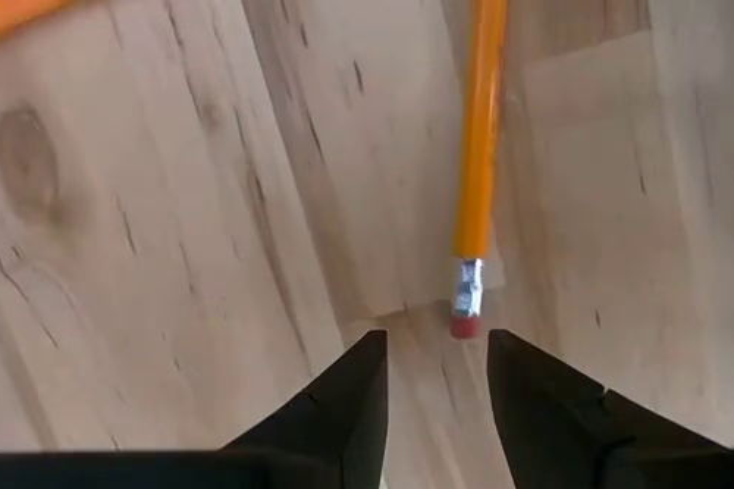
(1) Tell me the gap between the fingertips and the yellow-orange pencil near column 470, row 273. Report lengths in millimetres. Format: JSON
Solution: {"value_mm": 19}
